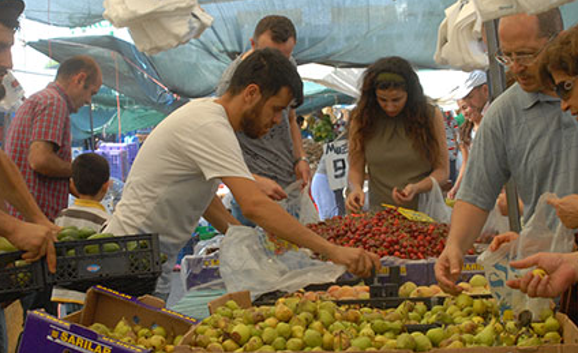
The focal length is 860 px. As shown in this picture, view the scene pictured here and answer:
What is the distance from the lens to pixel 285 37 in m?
5.40

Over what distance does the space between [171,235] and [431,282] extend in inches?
54.5

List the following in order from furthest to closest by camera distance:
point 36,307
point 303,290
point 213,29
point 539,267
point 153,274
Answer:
1. point 213,29
2. point 36,307
3. point 303,290
4. point 153,274
5. point 539,267

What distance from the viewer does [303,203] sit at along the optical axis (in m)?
5.02

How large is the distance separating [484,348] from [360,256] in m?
1.19

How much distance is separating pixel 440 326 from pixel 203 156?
4.05 feet

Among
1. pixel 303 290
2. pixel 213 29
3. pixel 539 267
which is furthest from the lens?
pixel 213 29

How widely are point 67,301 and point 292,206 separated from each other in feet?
5.49

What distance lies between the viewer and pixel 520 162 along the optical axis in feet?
11.1

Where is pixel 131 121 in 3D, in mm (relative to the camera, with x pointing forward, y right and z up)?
(19407, -3531, 1220)

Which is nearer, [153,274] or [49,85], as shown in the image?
[153,274]

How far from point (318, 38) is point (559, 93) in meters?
7.11

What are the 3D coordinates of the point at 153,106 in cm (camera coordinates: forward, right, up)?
(1492, -234, 120)

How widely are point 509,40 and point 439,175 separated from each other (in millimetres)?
2179

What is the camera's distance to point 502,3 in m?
3.23

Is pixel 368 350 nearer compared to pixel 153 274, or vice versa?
pixel 368 350

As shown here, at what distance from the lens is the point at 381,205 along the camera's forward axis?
561cm

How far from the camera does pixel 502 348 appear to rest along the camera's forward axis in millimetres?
2377

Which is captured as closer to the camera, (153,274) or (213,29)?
(153,274)

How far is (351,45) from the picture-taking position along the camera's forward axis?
9.95 m

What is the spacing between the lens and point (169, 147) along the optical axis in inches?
143

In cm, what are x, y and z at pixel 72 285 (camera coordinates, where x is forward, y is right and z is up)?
(347, -87, -44)

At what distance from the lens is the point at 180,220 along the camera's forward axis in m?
3.81
